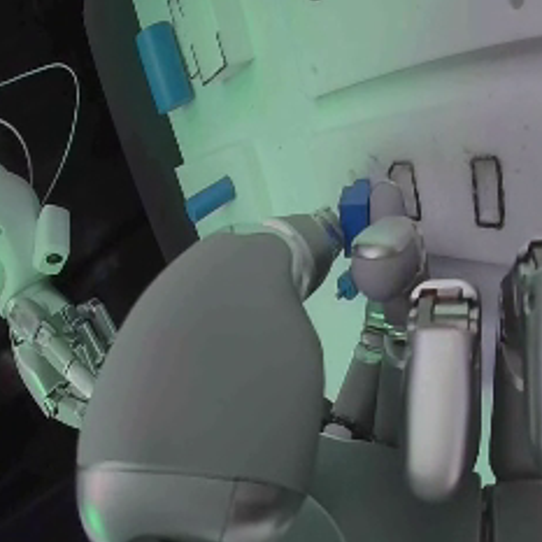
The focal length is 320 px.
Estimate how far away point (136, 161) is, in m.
0.465
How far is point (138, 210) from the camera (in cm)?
78.0
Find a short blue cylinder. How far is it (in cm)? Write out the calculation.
Position in the image: (159, 54)
Edges: (152, 27), (176, 107)
Span in the image = √((176 − 152)² + (107 − 27)²) = 84 px
True span ≈ 5.7 cm
Depth = focal length × true span / span in the image = 320 × 5.7 / 84 = 21.7 cm
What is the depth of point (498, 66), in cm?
9.3
